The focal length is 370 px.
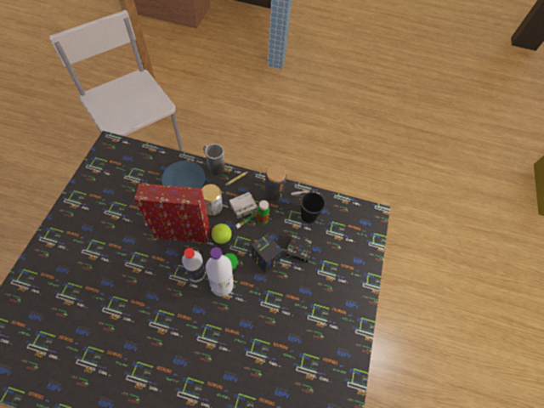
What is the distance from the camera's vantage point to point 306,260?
1.313 metres

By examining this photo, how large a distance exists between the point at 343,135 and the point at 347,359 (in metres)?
1.919

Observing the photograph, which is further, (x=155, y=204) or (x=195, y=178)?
(x=195, y=178)

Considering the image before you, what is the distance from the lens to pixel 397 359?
203.0 cm

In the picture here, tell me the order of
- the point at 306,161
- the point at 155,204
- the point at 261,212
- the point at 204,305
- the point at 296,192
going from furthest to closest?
the point at 306,161, the point at 296,192, the point at 261,212, the point at 204,305, the point at 155,204

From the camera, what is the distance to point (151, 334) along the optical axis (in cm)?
118.0

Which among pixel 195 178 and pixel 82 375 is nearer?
pixel 82 375

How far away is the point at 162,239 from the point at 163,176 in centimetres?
26.0

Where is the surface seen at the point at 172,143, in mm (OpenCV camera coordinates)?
(-708, -434, 2650)

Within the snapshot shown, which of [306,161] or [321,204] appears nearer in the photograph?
[321,204]

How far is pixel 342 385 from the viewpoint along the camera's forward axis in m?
1.143

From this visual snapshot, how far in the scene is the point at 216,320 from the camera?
3.985 ft

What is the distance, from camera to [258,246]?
48.38 inches

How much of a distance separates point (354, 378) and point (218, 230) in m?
0.647

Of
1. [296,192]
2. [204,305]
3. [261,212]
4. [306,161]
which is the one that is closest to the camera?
[204,305]

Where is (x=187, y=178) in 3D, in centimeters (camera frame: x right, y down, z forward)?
(-33.5, -9.9, 146.7)

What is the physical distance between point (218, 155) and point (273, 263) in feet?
1.637

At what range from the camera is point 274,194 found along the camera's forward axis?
55.03 inches

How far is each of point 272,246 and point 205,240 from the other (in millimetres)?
257

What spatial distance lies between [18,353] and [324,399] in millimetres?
941

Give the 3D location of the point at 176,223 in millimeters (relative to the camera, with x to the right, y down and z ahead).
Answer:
(-313, 63, 1214)

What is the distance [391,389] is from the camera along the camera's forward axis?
195.6 centimetres

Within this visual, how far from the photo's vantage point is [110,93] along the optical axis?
2.230m
